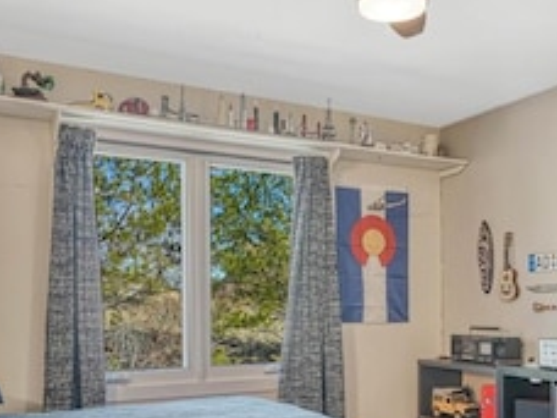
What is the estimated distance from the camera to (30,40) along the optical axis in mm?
3523

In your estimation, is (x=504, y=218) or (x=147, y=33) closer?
(x=147, y=33)

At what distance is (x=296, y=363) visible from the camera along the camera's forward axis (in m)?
4.02

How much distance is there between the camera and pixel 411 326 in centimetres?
460

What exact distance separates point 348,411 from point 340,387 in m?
0.35

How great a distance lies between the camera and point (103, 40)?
11.5ft

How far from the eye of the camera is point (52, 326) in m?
3.46

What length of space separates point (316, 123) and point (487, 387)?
2080 mm

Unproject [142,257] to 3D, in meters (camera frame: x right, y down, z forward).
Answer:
(-0.80, 0.32, 3.95)

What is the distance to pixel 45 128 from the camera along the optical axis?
3.78m

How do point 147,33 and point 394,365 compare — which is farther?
point 394,365

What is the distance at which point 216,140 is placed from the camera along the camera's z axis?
4.07 m

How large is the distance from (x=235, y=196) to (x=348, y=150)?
80cm

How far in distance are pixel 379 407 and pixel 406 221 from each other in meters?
1.36

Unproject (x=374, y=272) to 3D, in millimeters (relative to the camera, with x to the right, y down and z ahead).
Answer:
(697, 467, 4526)

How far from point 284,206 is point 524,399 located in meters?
1.97

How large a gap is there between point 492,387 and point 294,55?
2338 millimetres

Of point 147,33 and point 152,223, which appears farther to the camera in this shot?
point 152,223

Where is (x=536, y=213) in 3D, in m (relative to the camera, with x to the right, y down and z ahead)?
(1.65, 0.05, 4.05)

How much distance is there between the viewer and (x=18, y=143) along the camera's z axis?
3703 millimetres

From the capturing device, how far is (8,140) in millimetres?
3684
